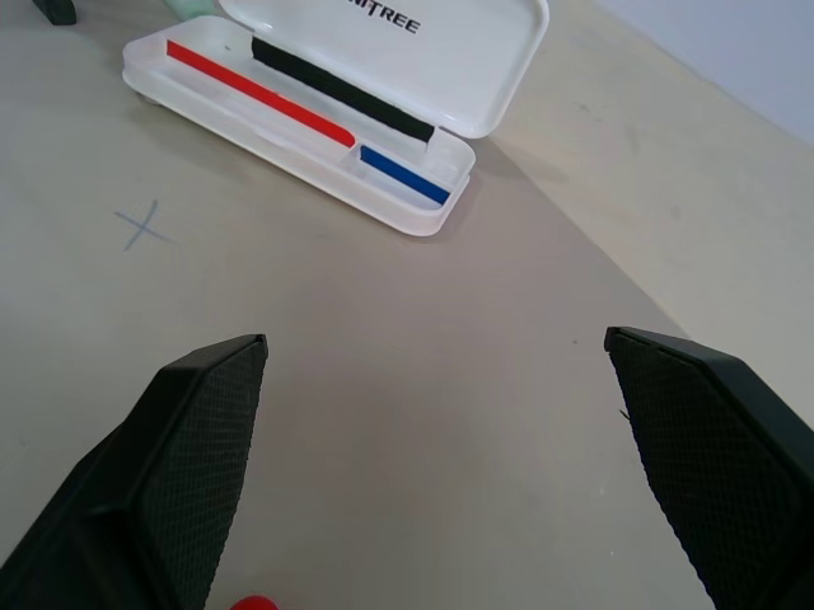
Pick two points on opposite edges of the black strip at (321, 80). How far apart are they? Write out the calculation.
Real size ≈ 12.3 cm
Edge pixels: (252, 46), (430, 135)
Size in pixels = √((430 - 252)² + (135 - 46)²) = 199 px
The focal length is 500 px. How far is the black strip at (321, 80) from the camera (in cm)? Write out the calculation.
Distance = focal length · real size / size in pixels = 500 · 12.3 / 199 = 30.9 cm
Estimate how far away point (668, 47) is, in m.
0.594
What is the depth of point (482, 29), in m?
0.270
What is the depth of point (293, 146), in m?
0.254
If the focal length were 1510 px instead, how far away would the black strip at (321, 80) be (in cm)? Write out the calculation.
Distance = focal length · real size / size in pixels = 1510 · 12.3 / 199 = 93.3 cm
